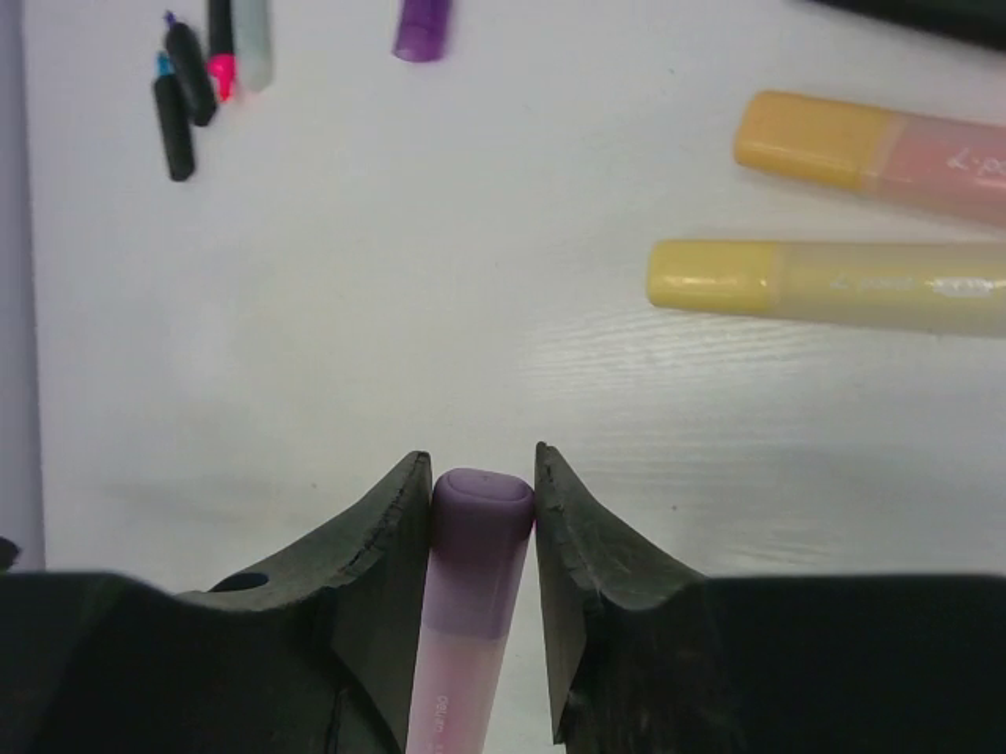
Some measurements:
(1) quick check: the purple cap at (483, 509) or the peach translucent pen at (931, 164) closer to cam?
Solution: Comparing the purple cap at (483, 509) with the peach translucent pen at (931, 164), the nearer to the camera is the purple cap.
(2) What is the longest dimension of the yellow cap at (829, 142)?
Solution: The actual length of the yellow cap at (829, 142) is close to 4.1 centimetres.
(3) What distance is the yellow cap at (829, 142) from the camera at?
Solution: The distance between the lens and the yellow cap at (829, 142) is 17.4 centimetres.
